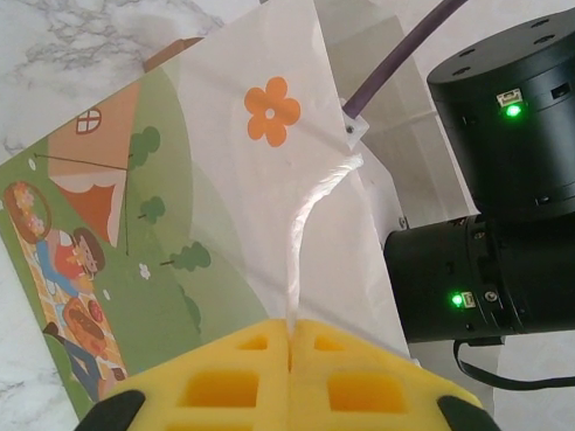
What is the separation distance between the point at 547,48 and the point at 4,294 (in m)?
0.332

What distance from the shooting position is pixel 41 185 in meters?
0.260

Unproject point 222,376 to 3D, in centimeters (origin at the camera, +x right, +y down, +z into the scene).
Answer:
(-1.0, 2.5, 7.2)

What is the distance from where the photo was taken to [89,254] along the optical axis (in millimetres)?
255

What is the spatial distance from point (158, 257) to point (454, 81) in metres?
0.152

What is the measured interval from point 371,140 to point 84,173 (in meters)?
0.167

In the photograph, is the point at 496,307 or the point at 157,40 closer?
the point at 496,307

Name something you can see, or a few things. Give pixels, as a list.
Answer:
- bag handle (298, 230)

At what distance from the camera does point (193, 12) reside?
1.744ft

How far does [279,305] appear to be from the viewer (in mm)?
180

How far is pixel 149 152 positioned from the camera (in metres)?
0.203

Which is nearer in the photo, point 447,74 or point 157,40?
point 447,74

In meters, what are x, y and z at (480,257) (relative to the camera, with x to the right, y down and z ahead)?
(0.080, 0.017, 0.190)

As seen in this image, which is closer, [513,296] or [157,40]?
[513,296]

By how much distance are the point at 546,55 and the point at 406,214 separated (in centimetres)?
15.4

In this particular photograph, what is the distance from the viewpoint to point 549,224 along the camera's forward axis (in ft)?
0.576

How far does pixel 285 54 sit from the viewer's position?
15.4 centimetres

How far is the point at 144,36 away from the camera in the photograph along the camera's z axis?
1.505 feet
